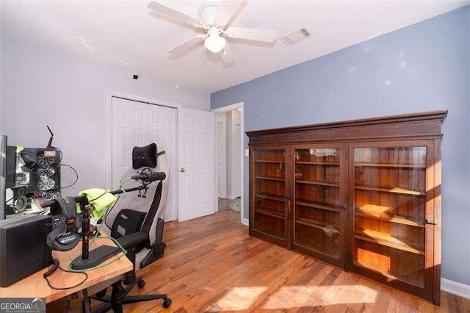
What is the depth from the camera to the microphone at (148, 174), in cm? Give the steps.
Edge pixels: (132, 175), (164, 179)
Real size parallel to the image plane ≈ 22.5 cm
Size in pixels = √((164 - 132)² + (179 - 175)²) = 32 px
Focal length ≈ 210 px
Depth = focal length × real size / size in pixels = 210 × 22.5 / 32 = 147.7 cm
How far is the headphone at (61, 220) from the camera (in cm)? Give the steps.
Edge pixels: (63, 196), (63, 251)
Real size parallel to the image plane ≈ 24.6 cm
Size in pixels = 251 - 196 = 55 px
Depth = focal length × real size / size in pixels = 210 × 24.6 / 55 = 93.9 cm
